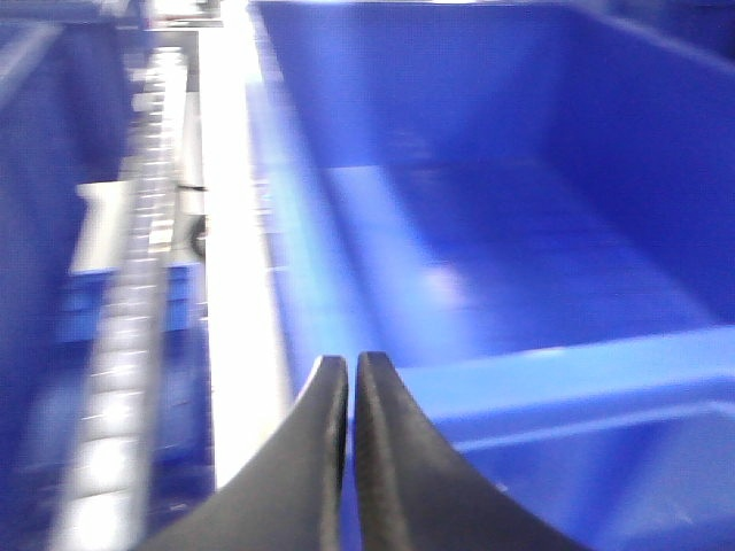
between the point at (604, 404) and the roller lane at (128, 346) which is further from camera roller lane at (128, 346)
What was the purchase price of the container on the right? The photo cannot show that.
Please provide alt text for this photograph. A gripper points towards an open blue bin beside a shiny, ridged metallic strip.
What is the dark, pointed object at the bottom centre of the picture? It appears to be the pair of tapered jaws of the gripper.
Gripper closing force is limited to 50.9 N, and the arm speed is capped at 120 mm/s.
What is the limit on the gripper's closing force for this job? 50.9 N
